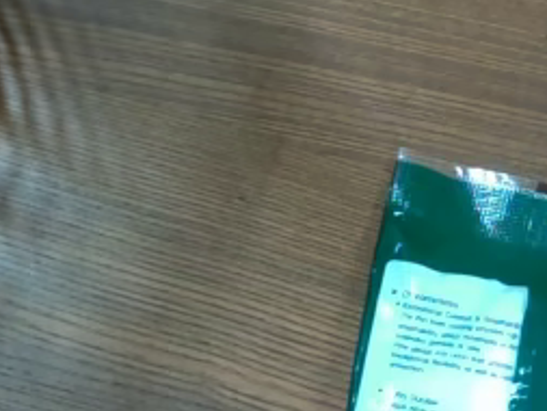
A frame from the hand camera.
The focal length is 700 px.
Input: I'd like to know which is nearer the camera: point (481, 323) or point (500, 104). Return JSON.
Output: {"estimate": "point (481, 323)"}
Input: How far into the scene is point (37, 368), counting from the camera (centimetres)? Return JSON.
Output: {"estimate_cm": 25.5}
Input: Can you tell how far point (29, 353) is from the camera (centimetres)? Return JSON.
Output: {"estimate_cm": 25.7}
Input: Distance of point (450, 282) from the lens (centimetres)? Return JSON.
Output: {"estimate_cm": 24.6}
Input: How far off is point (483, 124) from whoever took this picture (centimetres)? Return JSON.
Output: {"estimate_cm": 27.6}
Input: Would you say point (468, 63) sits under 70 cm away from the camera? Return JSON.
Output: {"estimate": true}
